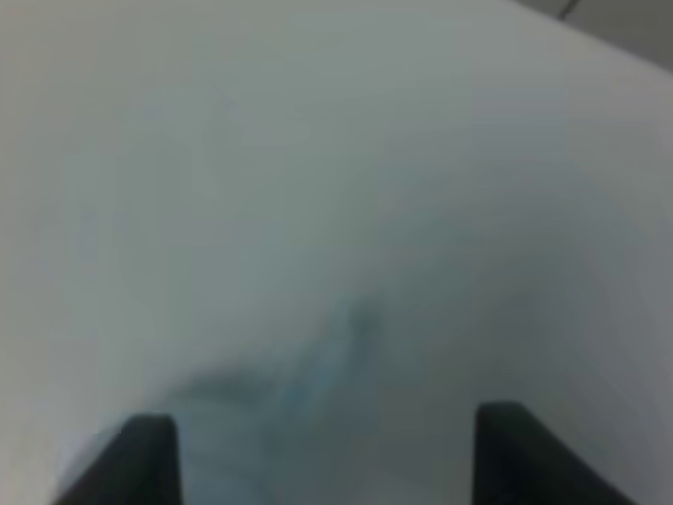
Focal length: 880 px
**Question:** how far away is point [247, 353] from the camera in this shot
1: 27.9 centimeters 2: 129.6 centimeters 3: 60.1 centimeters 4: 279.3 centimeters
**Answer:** 1: 27.9 centimeters

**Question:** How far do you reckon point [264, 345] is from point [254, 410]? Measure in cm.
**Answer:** 2.1 centimeters

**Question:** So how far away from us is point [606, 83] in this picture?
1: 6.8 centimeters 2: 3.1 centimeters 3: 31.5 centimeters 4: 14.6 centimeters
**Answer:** 3: 31.5 centimeters

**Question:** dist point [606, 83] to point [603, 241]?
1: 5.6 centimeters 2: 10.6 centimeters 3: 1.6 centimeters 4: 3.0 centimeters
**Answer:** 1: 5.6 centimeters

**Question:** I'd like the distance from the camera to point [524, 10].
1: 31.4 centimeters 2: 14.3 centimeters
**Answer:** 1: 31.4 centimeters

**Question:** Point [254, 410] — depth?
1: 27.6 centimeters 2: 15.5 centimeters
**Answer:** 1: 27.6 centimeters

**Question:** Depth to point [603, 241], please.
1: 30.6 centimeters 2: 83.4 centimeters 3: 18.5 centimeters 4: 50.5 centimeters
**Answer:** 1: 30.6 centimeters

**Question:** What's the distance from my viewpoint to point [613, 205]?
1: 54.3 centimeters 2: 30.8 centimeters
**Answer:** 2: 30.8 centimeters

